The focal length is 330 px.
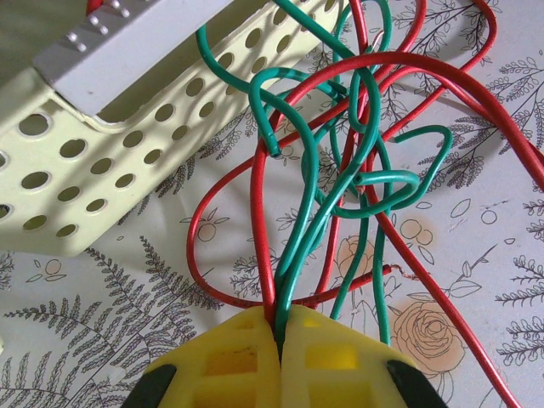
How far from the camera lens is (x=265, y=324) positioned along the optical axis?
0.081 meters

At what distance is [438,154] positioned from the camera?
13.6 cm

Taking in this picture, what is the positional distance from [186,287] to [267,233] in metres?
0.041

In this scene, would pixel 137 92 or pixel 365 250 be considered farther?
pixel 137 92

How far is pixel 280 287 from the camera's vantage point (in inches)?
3.19

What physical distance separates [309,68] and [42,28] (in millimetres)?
159

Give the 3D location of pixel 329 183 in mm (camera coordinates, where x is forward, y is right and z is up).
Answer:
(148, 24, 10)

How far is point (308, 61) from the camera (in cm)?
16.8

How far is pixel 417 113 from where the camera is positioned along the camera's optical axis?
0.150m

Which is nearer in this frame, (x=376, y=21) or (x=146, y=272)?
(x=146, y=272)

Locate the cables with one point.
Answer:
[356, 170]

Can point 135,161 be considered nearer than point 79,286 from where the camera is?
Yes

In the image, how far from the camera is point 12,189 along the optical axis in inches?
3.71

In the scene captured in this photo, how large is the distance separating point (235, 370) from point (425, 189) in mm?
96

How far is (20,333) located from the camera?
0.469 feet

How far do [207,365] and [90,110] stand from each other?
70mm

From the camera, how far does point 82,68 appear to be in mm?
76

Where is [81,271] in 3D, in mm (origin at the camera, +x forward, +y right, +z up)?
(148, -87, -30)
